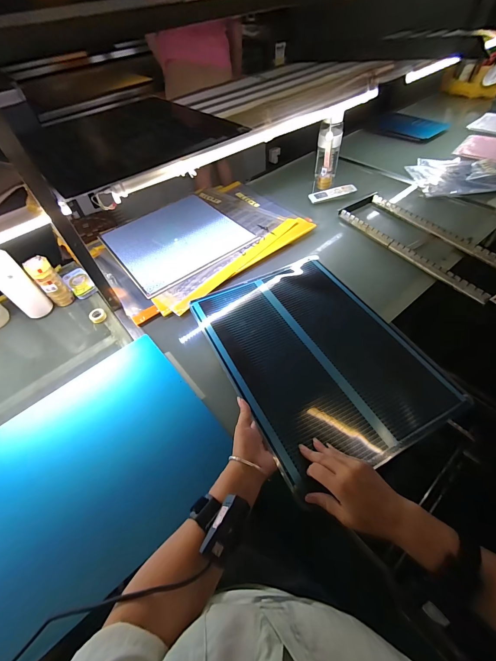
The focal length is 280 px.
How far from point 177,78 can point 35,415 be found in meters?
1.54

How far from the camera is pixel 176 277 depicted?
2.517ft

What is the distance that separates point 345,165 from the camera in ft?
3.92

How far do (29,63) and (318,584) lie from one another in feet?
7.92

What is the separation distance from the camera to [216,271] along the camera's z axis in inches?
30.42

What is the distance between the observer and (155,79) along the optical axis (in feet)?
4.54

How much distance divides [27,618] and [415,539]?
0.58 m

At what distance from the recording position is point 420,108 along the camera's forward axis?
150.8cm

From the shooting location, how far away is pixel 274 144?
6.773ft

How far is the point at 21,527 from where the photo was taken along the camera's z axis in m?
0.47

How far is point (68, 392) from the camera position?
575 millimetres

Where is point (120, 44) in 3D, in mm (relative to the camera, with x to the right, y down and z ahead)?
(-761, -1705, 1672)

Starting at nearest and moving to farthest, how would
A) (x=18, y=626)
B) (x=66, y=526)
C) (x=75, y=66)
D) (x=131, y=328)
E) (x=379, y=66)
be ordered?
1. (x=18, y=626)
2. (x=66, y=526)
3. (x=131, y=328)
4. (x=379, y=66)
5. (x=75, y=66)

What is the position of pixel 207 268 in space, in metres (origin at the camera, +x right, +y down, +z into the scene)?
(-0.114, -0.175, 0.783)

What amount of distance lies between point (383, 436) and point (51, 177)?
1673 mm

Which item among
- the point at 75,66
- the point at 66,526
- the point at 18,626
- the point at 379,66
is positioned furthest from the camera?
the point at 75,66

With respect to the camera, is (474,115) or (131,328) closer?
(131,328)

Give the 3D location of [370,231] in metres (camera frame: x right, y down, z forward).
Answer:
(0.357, -0.291, 0.828)

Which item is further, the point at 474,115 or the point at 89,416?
the point at 474,115

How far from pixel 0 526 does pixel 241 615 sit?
0.47 meters

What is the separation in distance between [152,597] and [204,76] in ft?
6.11

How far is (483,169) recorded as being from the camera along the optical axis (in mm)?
961

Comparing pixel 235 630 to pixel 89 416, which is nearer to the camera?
pixel 235 630
